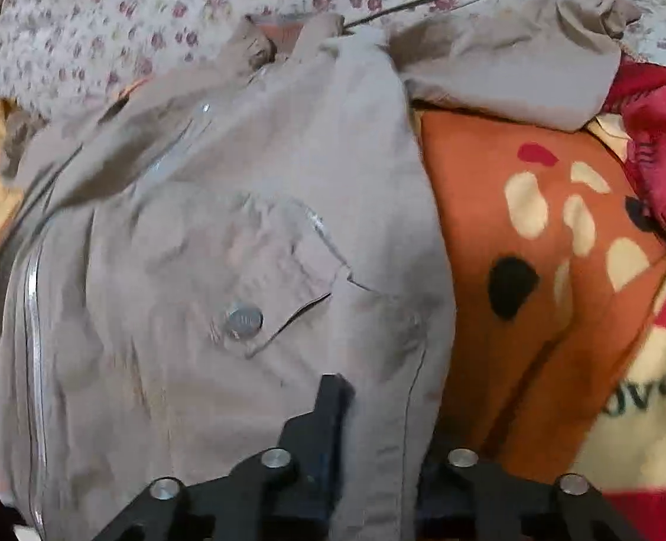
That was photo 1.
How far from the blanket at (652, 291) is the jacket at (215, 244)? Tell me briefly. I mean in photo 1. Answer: roughly 22.3cm
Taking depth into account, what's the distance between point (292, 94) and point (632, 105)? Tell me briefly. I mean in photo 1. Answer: Close to 25.0cm.
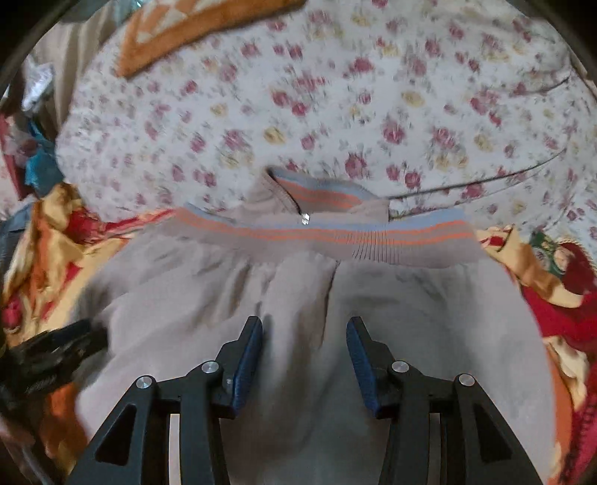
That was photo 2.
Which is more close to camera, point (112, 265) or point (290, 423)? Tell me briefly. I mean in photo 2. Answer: Should be point (290, 423).
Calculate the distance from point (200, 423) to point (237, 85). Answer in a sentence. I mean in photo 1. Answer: That's roughly 34.0cm.
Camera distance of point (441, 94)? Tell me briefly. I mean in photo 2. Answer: Around 18.4cm.
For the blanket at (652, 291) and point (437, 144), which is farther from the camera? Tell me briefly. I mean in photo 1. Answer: Probably point (437, 144).
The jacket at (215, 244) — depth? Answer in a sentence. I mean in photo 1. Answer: I'd say 17.3cm.
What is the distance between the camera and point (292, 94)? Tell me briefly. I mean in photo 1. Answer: 19.9cm or so.
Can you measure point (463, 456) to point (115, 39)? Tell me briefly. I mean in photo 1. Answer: Roughly 69.8cm in a straight line.
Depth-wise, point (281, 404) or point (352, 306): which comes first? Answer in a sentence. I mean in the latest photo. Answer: It's point (281, 404).
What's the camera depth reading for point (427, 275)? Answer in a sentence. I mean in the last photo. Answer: That's 14.2cm.
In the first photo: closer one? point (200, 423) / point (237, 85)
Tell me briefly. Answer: point (200, 423)
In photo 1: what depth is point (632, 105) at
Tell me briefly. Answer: About 18.6cm.
